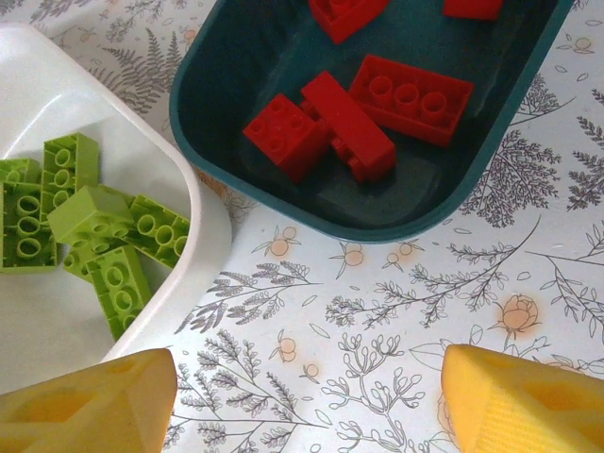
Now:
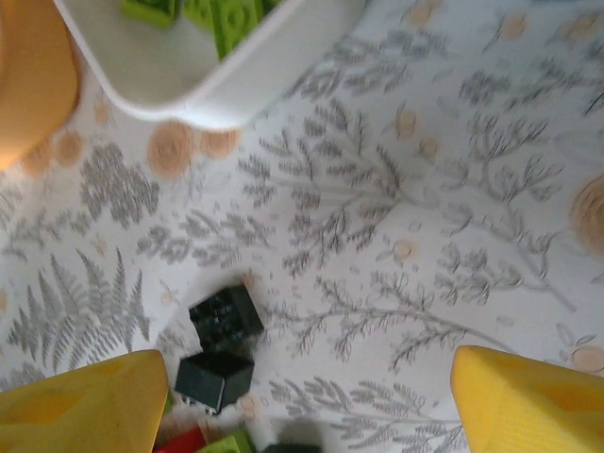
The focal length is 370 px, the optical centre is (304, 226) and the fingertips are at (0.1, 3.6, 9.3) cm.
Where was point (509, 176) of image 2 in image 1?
[382, 389]
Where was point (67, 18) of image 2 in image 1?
out of view
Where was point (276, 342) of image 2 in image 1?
out of view
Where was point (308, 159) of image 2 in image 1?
[207, 392]
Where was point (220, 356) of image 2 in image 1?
out of view
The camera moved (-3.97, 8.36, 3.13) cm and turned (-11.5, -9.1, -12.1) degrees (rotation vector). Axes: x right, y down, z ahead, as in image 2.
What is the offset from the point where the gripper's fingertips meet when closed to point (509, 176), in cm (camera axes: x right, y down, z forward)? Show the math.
In image 1: (382, 389)
Lens distortion: small
Corrected for the turn = (382, 389) rotated by (11.5, 9.1, 12.1) degrees = (410, 329)
Disparity in y = 329 - 176 = 153 px
Pixels from centre = 329 - 226 = 103 px
Depth = (focal length * move down - pixels from centre * move ahead) / disparity = (370 * 8.36 - 103 * 3.13) / 153 = (3093.2 - 322.39) / 153 = 2770.81 / 153 = 18.1 cm
Right of the camera = (x - centre x) * depth / focal length = (509 - 304) * 18.1 / 370 = 10.0 cm
Down from the camera = (y - centre y) * depth / focal length = (176 - 226) * 18.1 / 370 = -2.4 cm
Offset = (right, down, depth) - fingertips = (10.0, -2.4, 18.1) - (0.1, 3.6, 9.3) = (9.9, -6.0, 8.8) cm
Between the fingers? no
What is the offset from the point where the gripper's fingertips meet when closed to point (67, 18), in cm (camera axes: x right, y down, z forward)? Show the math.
In image 1: out of view, so can't triangulate
Depth ~ 20.7 cm
Right of the camera ~ -13.5 cm
Down from the camera ~ -11.8 cm
Offset = (right, down, depth) - fingertips = (-13.5, -11.8, 20.7) - (0.1, 3.6, 9.3) = (-13.6, -15.4, 11.4) cm
Between the fingers? no
